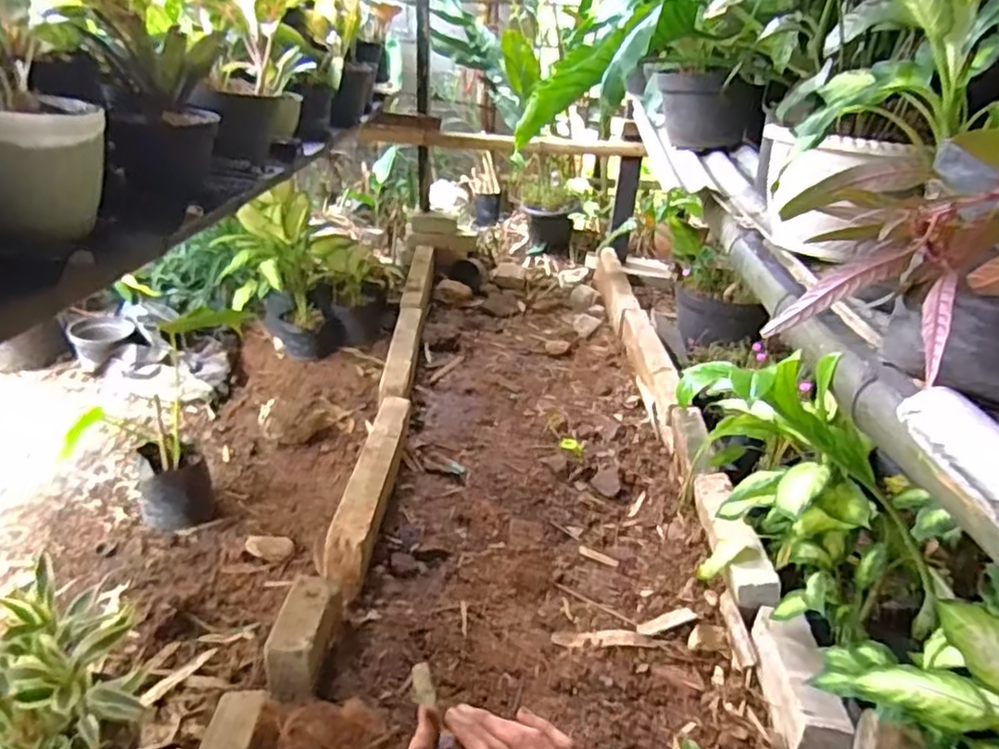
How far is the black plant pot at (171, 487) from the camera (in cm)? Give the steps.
Edges: (184, 443), (184, 529)
True size ≈ 19.3 cm
Apparent size = 529 - 443 = 86 px
Focal length ≈ 650 px
Depth = focal length * true size / apparent size = 650 * 19.3 / 86 = 145.9 cm
